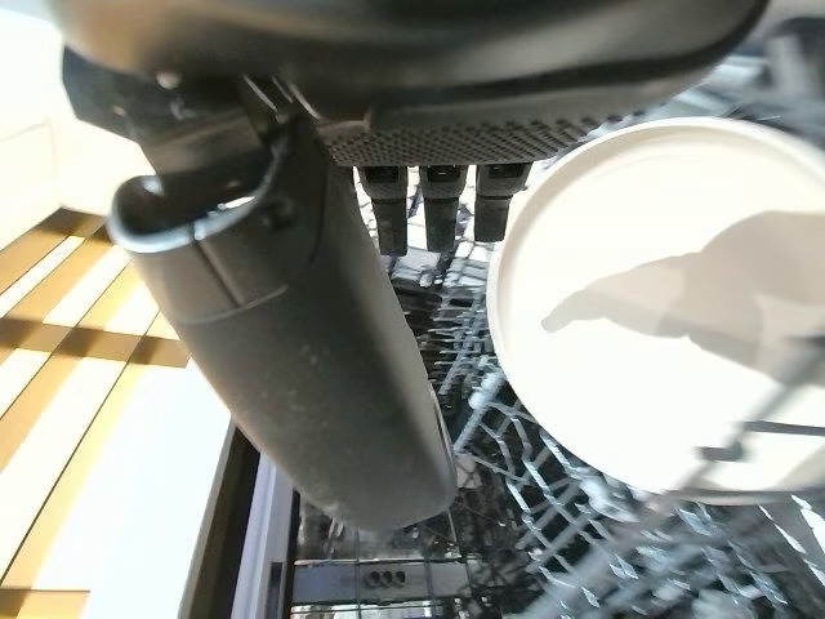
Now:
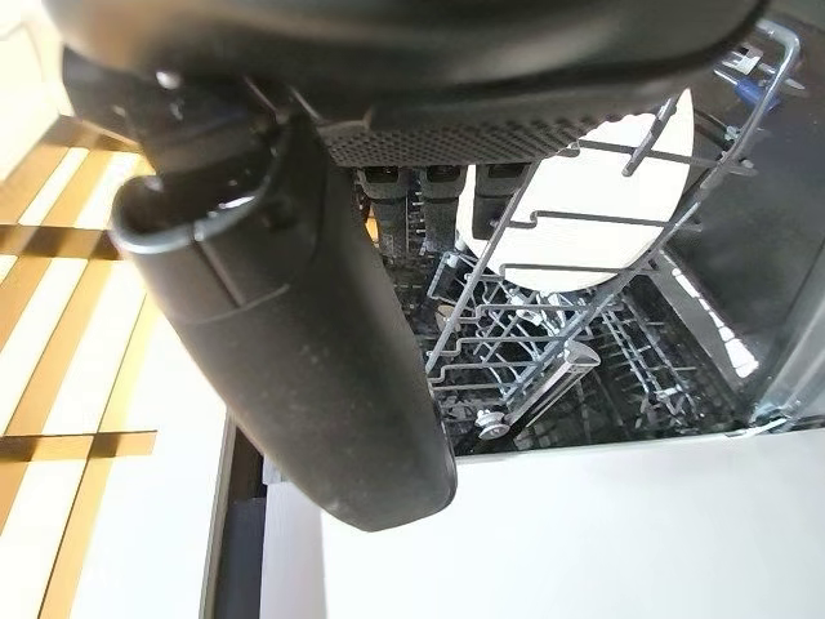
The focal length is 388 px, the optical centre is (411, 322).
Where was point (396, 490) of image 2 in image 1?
on the gripper
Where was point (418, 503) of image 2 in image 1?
on the gripper
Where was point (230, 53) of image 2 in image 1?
on the gripper
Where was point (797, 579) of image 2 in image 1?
out of view
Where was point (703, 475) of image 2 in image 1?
out of view
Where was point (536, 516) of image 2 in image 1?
out of view
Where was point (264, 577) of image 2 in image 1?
out of view
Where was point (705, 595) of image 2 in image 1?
out of view
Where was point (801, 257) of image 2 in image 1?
out of view
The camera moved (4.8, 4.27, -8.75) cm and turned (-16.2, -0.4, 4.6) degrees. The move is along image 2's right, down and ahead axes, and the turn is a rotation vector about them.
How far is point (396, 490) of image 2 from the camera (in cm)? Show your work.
Match in image 1: it moves with the camera, so can't triangulate
Depth by eye ≈ 8.2 cm
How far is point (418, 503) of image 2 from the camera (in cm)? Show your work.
Match in image 1: it moves with the camera, so can't triangulate
Depth by eye ≈ 8.9 cm
